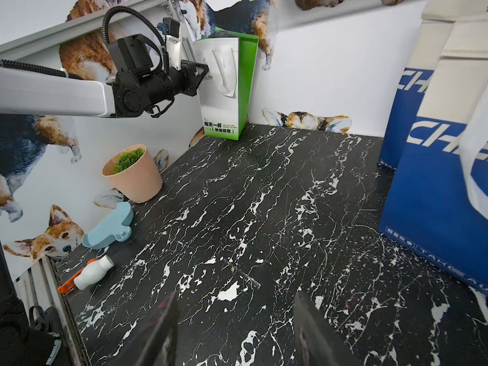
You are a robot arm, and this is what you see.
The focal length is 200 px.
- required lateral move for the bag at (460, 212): right
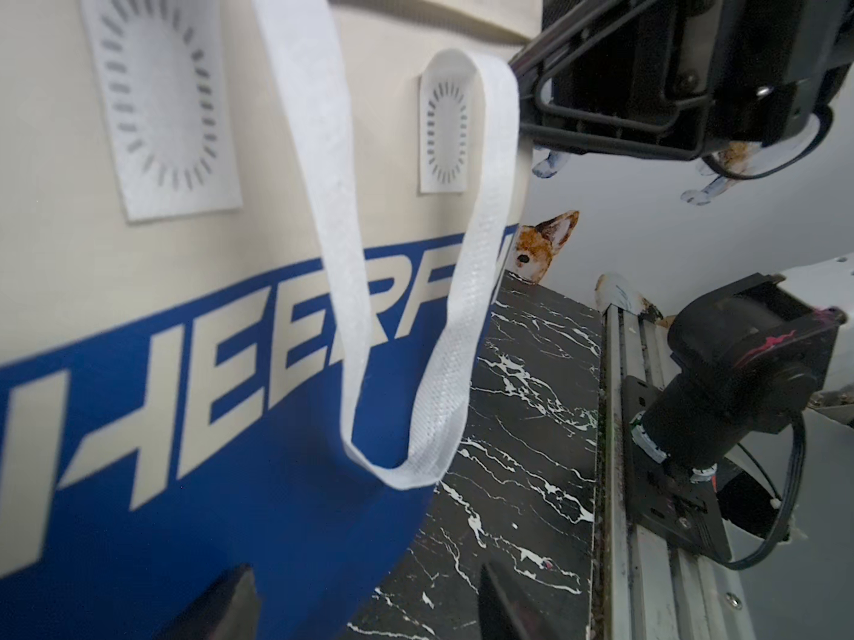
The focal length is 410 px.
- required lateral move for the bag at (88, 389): left
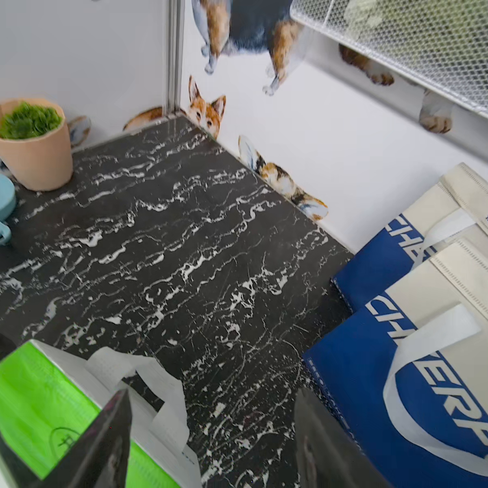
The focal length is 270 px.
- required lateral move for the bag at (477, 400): right
